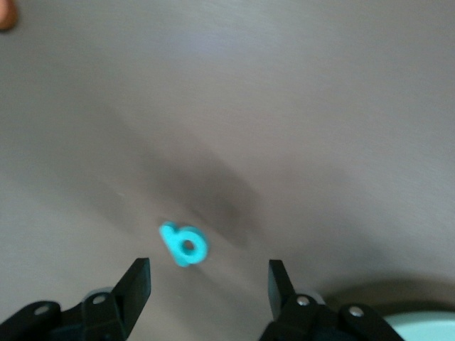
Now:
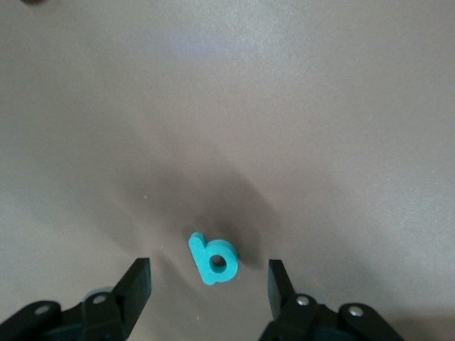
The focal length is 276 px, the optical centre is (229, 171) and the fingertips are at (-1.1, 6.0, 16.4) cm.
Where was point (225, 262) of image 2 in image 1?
[196, 245]
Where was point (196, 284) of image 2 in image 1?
[169, 266]
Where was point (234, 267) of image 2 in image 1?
[205, 250]
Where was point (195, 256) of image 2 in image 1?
[167, 242]
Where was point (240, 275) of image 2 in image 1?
[212, 256]
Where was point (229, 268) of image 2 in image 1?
[200, 251]
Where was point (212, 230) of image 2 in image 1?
[185, 218]
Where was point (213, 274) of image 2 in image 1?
[185, 257]
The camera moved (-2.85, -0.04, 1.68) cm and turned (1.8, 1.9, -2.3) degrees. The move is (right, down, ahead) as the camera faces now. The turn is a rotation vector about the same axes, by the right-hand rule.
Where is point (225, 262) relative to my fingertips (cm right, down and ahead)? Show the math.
In image 1: (196, 245)
Lens distortion: small
Corrected for the turn = (196, 245) rotated by (-1.8, -1.9, 2.3) degrees = (183, 253)
Shift in x = 183 - 225 = -42 px
Pixels from centre = 183 - 229 = -46 px
Depth = (focal length · move right - pixels from centre · move ahead) / shift = (276 · (-2.85) - (-46) · 1.68) / (-42) = (-786.6 - (-77.28)) / (-42) = -709.32 / (-42) = 16.9 cm
Right of the camera = (x - centre x) · depth / focal length = (225 - 229) · 16.9 / 276 = -0.2 cm
Down from the camera = (y - centre y) · depth / focal length = (262 - 171) · 16.9 / 276 = 5.6 cm
Offset = (right, down, depth) - fingertips = (-0.2, 5.6, 16.9) - (-1.1, 6.0, 16.4) = (0.9, -0.4, 0.5) cm
Between the fingers? maybe
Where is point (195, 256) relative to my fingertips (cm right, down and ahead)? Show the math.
In image 1: (167, 242)
Lens distortion: small
Corrected for the turn = (167, 242) rotated by (-1.8, -1.9, 2.3) degrees = (154, 249)
Shift in x = 154 - 195 = -41 px
Pixels from centre = 154 - 229 = -75 px
Depth = (focal length · move right - pixels from centre · move ahead) / shift = (276 · (-2.85) - (-75) · 1.68) / (-41) = (-786.6 - (-126)) / (-41) = -660.6 / (-41) = 16.1 cm
Right of the camera = (x - centre x) · depth / focal length = (195 - 229) · 16.1 / 276 = -2.0 cm
Down from the camera = (y - centre y) · depth / focal length = (256 - 171) · 16.1 / 276 = 5.0 cm
Offset = (right, down, depth) - fingertips = (-2.0, 5.0, 16.1) - (-1.1, 6.0, 16.4) = (-0.9, -1.0, -0.3) cm
Between the fingers? maybe
